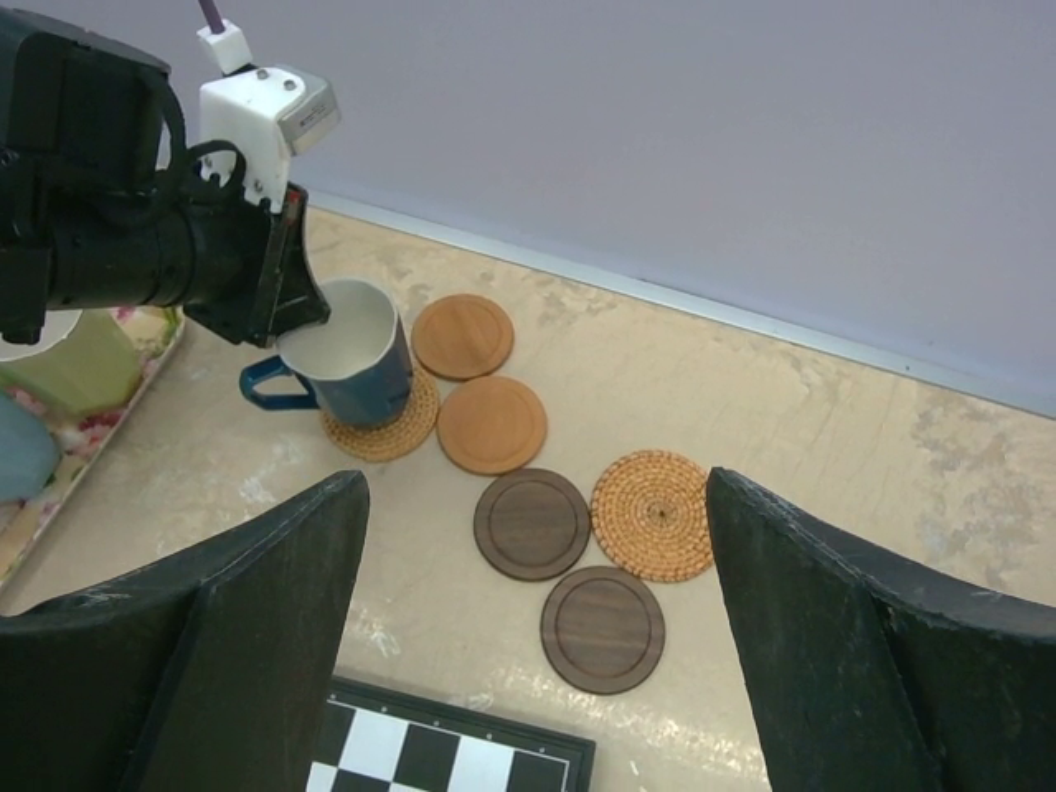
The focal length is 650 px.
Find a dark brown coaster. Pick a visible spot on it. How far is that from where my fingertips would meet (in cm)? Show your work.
Where the fingertips would meet: at (535, 484), depth ≈ 14.9 cm
Dark brown coaster: at (532, 523), depth ≈ 50.3 cm
Ahead = object depth − fingertip depth = 50.3 − 14.9 = 35.4 cm
Right of the fingertips ≈ -0.6 cm
Down from the fingertips ≈ 7.3 cm
Distance = √(ahead² + right² + down²) = √(35.4² + (-0.6)² + 7.3²) = 36.1 cm
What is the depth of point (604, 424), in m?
0.552
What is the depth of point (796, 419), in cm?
56.1
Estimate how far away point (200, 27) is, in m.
0.555
